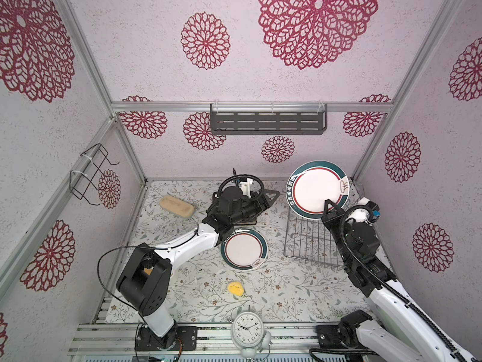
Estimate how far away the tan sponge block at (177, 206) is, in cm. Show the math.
True span ≈ 18.8 cm
Edge pixels: (159, 200), (195, 212)
Span in pixels = √((195 - 159)² + (212 - 200)²) = 38 px
Focal length ≈ 220 px
Depth = focal length × true span / span in pixels = 220 × 18.8 / 38 = 108.8 cm
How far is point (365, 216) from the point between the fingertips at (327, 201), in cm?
12.7
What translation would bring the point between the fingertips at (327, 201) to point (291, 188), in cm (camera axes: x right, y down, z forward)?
-10.8, -4.4, 5.2
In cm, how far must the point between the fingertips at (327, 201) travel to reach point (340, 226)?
18.9
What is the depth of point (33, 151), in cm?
60.6
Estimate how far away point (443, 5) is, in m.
0.703
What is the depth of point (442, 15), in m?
0.712
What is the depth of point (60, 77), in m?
0.696
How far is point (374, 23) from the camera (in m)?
0.741
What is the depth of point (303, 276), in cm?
89.7
